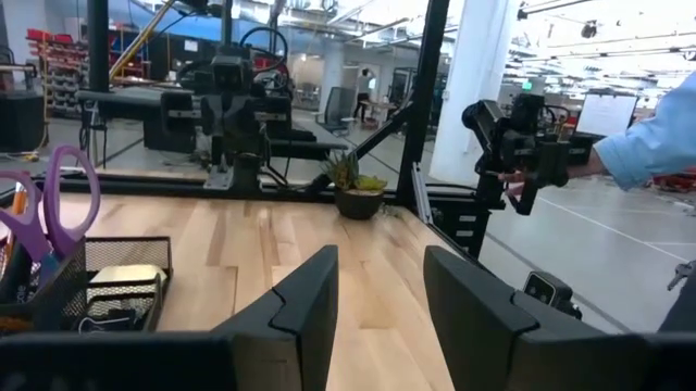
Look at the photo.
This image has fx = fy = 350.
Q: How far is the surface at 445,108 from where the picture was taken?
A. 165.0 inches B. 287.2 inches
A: A
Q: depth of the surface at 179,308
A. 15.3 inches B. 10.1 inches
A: A
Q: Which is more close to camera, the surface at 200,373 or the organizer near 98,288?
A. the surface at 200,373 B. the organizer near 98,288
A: A
